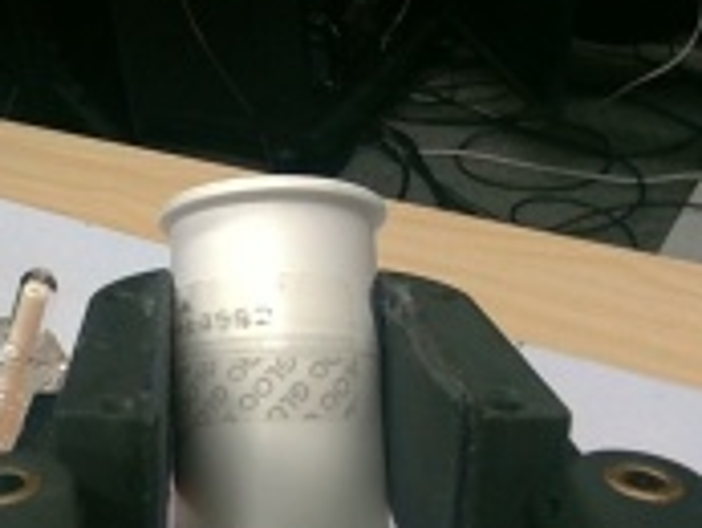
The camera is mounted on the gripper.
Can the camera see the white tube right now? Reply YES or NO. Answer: YES
